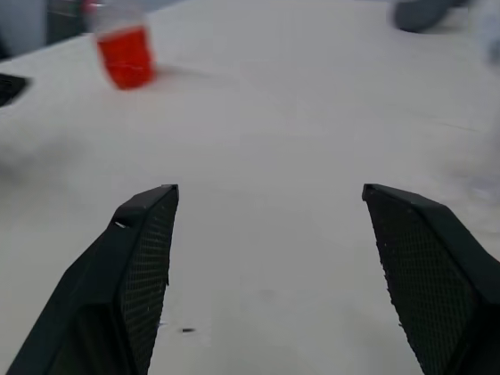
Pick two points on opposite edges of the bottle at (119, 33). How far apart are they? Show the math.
Real size ≈ 6.2 cm
Edges: (96, 38), (145, 28)
Size in the image = √((145 − 96)² + (38 − 28)²) = 50 px
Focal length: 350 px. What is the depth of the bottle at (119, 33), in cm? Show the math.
Distance = focal length × real size ÷ size in the image = 350 × 6.2 ÷ 50 = 43.4 cm
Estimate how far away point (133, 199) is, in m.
0.086
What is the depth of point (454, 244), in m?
0.067
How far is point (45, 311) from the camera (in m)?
0.057
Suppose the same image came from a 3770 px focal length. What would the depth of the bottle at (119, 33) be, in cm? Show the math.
Distance = focal length × real size ÷ size in the image = 3770 × 6.2 ÷ 50 = 467.5 cm
